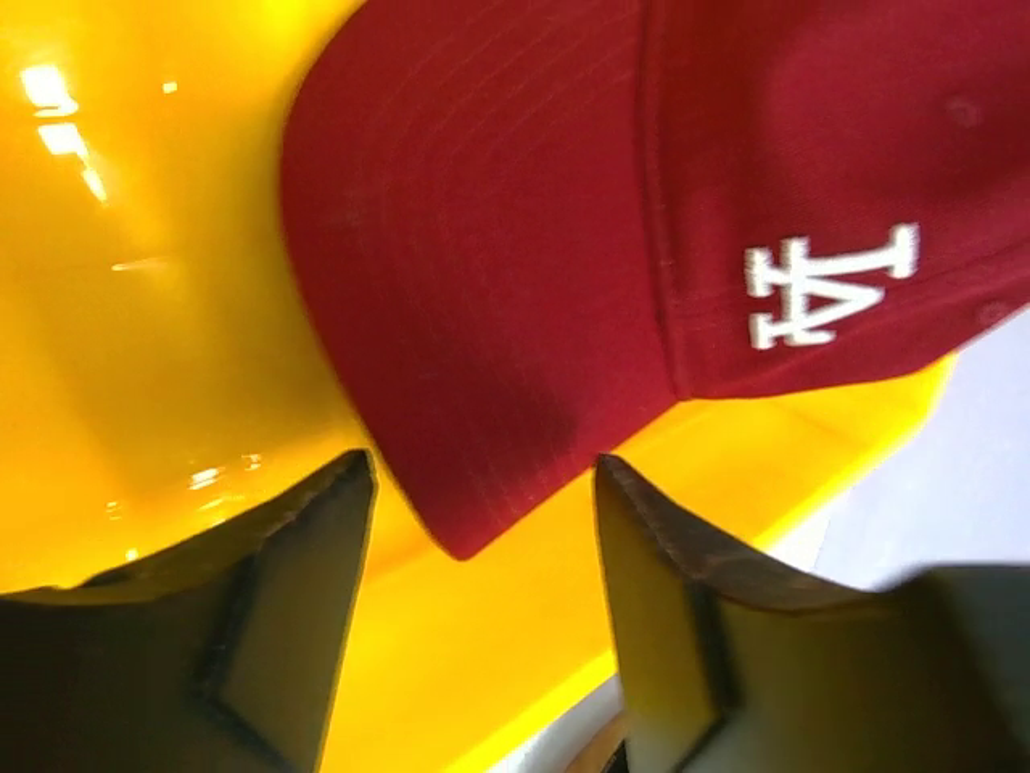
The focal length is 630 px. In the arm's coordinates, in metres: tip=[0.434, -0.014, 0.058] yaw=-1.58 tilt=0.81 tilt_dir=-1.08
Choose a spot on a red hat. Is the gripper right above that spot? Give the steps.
Red hat: pixel (573, 216)
Going straight down, the gripper lands at: (448, 441)
Gap right in the picture ≈ 0.042 m
Gap up in the picture ≈ 0.048 m
Picture right, in the arm's axes = (cos(yaw), sin(yaw)) = (cos(-1.58), sin(-1.58)) = (-0.009, -1.000)
Picture up, in the arm's axes = (-sin(yaw), cos(yaw)) = (1.000, -0.009)
Move = gap right · picture right + gap up · picture up = 0.042 · (-0.009, -1.000) + 0.048 · (1.000, -0.009) = (0.048, -0.042) m
Target = tip + move = (0.434, -0.014) + (0.048, -0.042) = (0.482, -0.056) m
Length of the move = √(0.048² + (-0.042)²) = 0.064 m
Lined up (within 0.02 m)? 0.064 ≥ 0.02, so no
